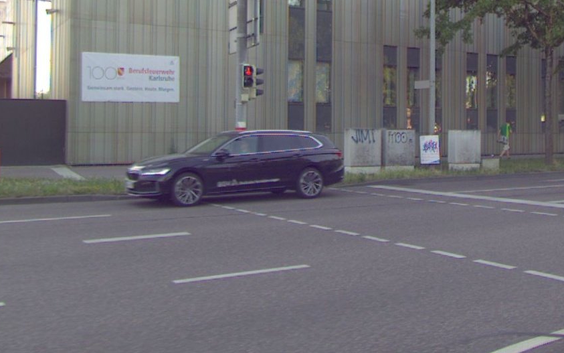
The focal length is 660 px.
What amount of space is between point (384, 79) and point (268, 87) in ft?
19.6

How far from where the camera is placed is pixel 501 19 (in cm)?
2651

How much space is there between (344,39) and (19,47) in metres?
17.2

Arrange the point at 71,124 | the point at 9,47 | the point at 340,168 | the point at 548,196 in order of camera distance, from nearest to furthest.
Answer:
the point at 548,196 → the point at 340,168 → the point at 71,124 → the point at 9,47

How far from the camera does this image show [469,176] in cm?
1897

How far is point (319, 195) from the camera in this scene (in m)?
14.4

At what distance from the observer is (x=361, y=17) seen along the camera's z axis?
27.7 m

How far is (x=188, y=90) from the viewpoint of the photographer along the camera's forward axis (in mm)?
24313

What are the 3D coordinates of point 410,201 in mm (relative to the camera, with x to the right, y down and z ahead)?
(2457, 467, 12576)

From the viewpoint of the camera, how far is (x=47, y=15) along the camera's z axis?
25609 millimetres

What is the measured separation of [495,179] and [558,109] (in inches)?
751

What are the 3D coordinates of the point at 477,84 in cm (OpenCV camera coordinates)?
(947, -425, 3114)

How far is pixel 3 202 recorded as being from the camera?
13.6 meters

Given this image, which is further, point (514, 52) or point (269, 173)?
point (514, 52)

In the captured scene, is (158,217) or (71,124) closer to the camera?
(158,217)

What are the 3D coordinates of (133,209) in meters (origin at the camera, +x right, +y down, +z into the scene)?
(-2.66, 0.56, 12.14)

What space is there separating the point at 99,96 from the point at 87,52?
4.79ft

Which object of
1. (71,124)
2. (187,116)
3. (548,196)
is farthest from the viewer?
(187,116)

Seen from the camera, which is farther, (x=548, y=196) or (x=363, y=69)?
(x=363, y=69)

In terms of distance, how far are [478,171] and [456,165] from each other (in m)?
1.11

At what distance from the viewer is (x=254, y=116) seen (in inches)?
1009

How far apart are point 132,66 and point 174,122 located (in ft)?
8.02

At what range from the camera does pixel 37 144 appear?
890 inches
